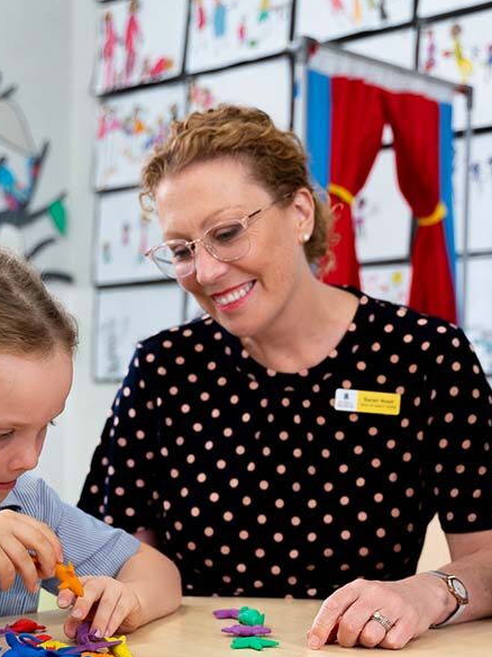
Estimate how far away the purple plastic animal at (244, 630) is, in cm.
149.3
